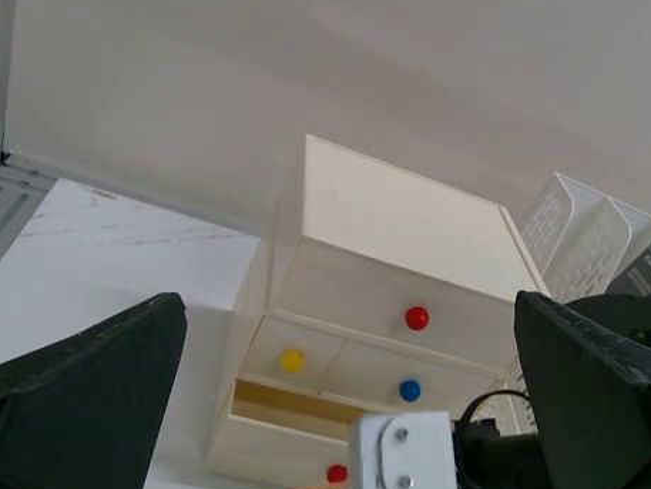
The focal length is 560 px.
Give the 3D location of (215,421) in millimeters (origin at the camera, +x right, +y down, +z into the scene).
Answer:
(-95, 154, 493)

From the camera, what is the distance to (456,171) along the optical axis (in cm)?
76.9

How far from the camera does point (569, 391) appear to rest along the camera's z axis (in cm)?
10.7

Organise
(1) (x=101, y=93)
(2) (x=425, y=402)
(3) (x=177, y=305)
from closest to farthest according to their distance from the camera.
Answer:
(3) (x=177, y=305)
(2) (x=425, y=402)
(1) (x=101, y=93)

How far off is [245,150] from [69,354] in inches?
26.10

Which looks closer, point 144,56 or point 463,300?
point 463,300

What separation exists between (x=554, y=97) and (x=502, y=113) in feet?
0.233

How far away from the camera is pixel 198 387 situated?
1.830 ft

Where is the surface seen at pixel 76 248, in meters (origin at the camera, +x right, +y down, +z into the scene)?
(-0.277, 0.005, 0.641)

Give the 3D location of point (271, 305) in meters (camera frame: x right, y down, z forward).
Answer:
(-0.041, 0.047, 0.431)

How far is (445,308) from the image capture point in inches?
17.24

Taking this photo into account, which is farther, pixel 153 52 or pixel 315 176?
pixel 153 52

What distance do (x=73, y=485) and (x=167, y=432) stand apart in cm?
43.7

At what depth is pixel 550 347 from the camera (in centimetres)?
11.9

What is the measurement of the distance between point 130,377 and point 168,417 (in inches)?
16.91

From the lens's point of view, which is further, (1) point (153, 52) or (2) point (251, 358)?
(1) point (153, 52)

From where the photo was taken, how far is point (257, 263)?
1.864 ft

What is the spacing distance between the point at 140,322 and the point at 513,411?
541mm

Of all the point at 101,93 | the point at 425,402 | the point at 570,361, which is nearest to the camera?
the point at 570,361

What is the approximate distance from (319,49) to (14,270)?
0.412 meters

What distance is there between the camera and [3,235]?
629mm

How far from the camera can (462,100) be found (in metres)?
0.709

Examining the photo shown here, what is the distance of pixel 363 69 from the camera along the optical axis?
68.5cm
